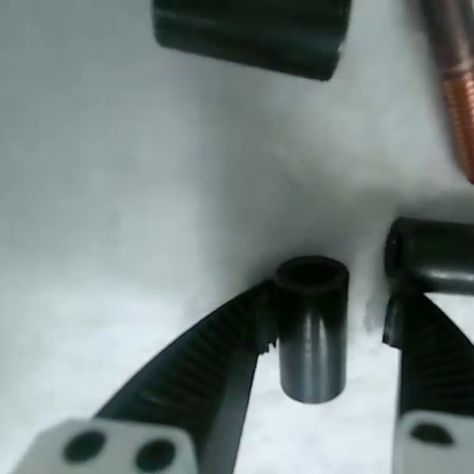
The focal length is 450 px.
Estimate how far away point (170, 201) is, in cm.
9.9
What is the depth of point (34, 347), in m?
0.108
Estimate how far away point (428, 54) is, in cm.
9.6
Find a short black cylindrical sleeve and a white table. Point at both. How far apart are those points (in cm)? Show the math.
Short black cylindrical sleeve: pixel (313, 331), depth: about 10.3 cm
White table: pixel (98, 197), depth: about 9.7 cm
Gap across the image: about 5.5 cm
Depth gap = 10.3 - 9.7 = 0.6 cm
Straight-line distance = sqrt(gap across the image^2 + depth gap^2) = sqrt(5.5^2 + 0.6^2) = 5.5 cm
